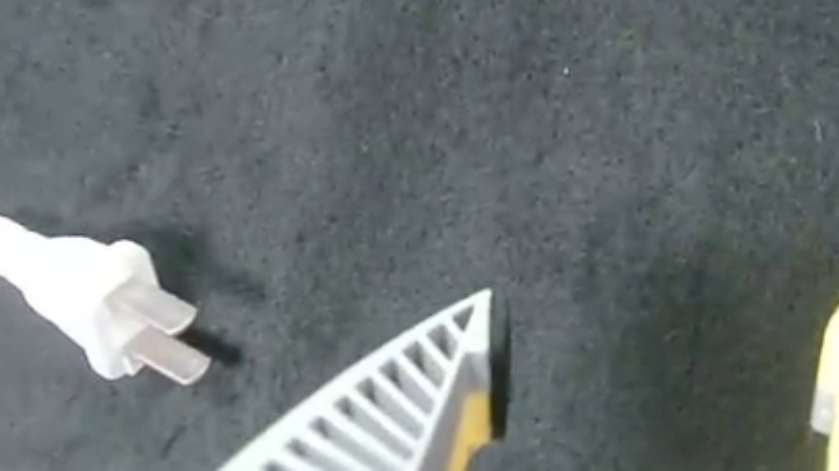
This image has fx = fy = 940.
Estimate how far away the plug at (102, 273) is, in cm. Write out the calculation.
Actual size ≈ 2.0 cm
Endpoints: (56, 325), (133, 241)
Size in pixels = √((133 - 56)² + (325 - 241)²) = 114 px
Distance = focal length · actual size / size in pixels = 940 · 2.0 / 114 = 16.5 cm
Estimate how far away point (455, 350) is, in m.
0.115
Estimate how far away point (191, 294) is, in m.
0.170
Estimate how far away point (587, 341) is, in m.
0.163
